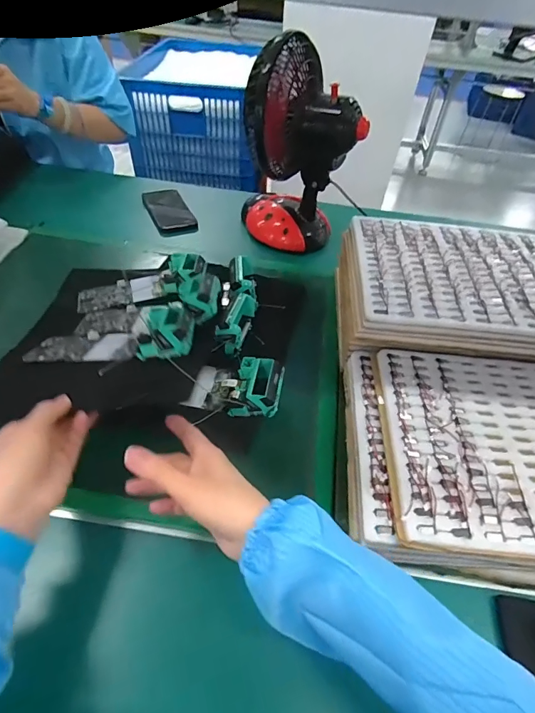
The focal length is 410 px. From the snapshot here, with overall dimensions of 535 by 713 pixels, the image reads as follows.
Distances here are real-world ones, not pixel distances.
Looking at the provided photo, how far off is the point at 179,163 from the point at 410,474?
129.6cm

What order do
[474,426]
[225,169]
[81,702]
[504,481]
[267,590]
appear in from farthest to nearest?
1. [225,169]
2. [474,426]
3. [504,481]
4. [81,702]
5. [267,590]

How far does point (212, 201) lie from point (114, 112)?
0.321 meters

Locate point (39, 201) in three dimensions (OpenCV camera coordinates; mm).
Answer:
(-452, -307, 809)

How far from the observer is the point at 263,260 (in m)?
0.771

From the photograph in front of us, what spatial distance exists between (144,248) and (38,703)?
0.632 meters

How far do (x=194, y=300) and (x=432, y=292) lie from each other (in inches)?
11.89

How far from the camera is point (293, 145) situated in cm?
71.3

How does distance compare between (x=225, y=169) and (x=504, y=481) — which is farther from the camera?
(x=225, y=169)

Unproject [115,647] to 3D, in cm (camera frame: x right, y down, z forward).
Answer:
(-13.8, 26.3, 36.6)

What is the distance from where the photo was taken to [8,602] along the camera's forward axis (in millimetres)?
290

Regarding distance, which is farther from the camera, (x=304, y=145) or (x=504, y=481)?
(x=304, y=145)

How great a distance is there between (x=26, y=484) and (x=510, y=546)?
0.415 metres

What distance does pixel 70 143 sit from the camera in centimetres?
95.4

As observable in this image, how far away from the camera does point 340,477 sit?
464mm

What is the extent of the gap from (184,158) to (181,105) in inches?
6.13

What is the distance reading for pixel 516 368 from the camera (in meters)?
0.504

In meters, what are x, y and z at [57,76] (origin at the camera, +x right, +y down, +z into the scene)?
(-0.444, -0.590, 0.863)

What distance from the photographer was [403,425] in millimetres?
439

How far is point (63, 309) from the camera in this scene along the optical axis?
57.1 centimetres

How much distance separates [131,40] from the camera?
2.189 metres

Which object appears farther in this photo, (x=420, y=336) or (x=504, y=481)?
(x=420, y=336)

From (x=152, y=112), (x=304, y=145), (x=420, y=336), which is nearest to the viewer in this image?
(x=420, y=336)
